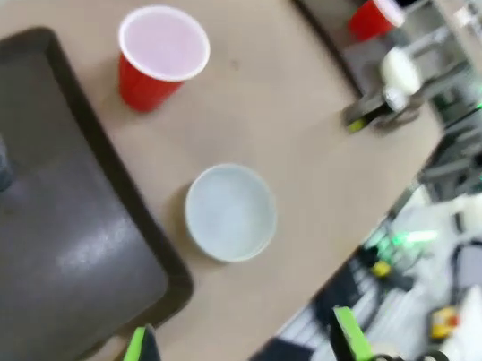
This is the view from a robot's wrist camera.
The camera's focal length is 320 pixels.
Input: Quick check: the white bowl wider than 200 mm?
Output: no
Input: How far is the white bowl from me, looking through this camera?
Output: roughly 405 mm
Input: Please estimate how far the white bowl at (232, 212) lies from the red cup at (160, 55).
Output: roughly 207 mm
